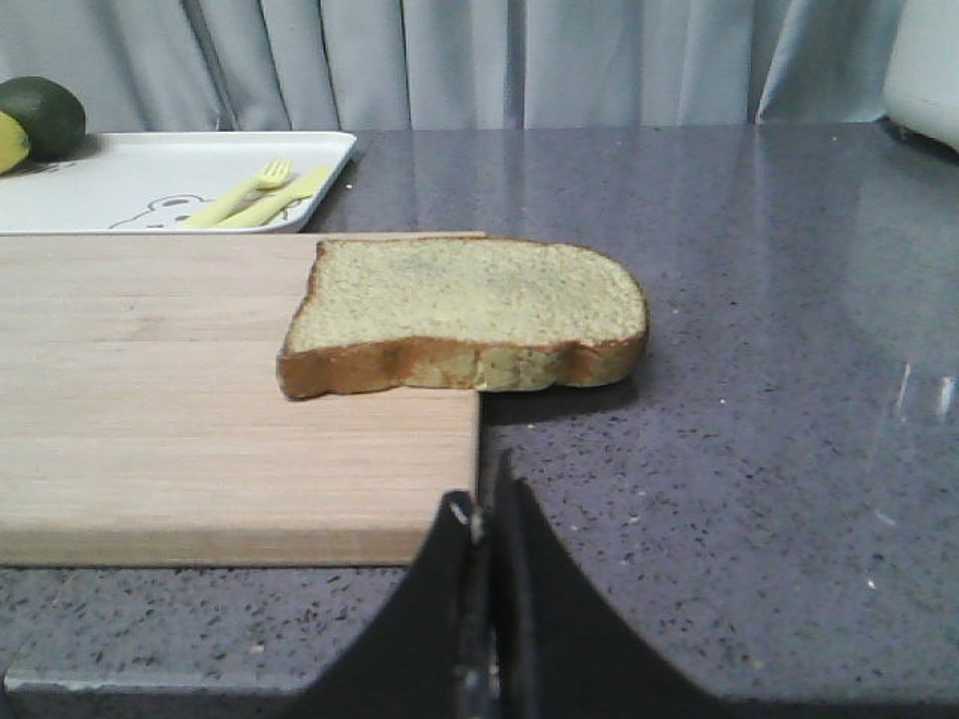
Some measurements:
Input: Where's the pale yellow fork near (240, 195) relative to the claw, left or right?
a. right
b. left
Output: b.
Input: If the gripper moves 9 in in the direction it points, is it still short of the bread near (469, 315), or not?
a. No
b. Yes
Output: a.
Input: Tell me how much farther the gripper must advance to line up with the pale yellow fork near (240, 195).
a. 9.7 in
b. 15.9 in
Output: b.
